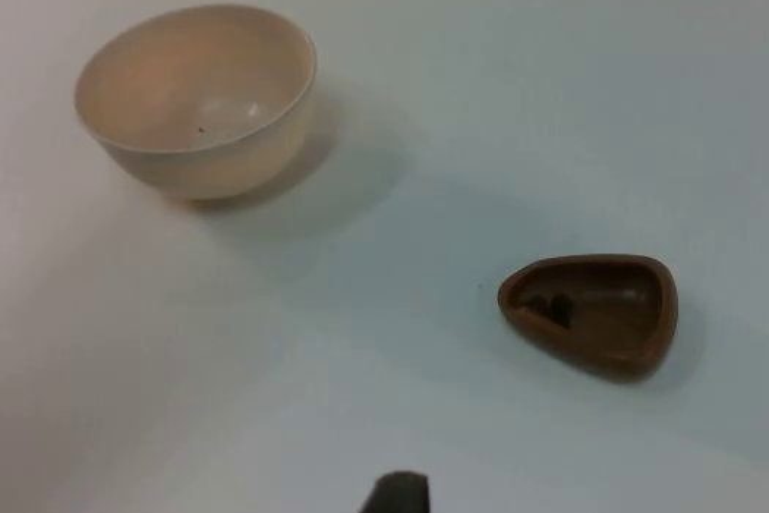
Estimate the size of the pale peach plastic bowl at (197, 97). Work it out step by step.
Real span: about 13.8 cm
Edge pixels: (75, 102), (311, 102)
Apparent span = 311 - 75 = 236 px
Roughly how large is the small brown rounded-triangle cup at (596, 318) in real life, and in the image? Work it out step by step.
Real span: about 8.6 cm
Edge pixels: (507, 318), (675, 318)
Apparent span = 675 - 507 = 168 px
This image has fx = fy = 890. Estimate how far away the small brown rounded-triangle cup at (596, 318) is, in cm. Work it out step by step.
Distance = focal length * real span / apparent span = 890 * 8.6 / 168 = 45.6 cm
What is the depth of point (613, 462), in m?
0.430
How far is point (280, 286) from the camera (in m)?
0.518
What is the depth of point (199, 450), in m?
0.449
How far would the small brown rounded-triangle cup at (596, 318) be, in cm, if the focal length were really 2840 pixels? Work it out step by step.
Distance = focal length * real span / apparent span = 2840 * 8.6 / 168 = 145.4 cm
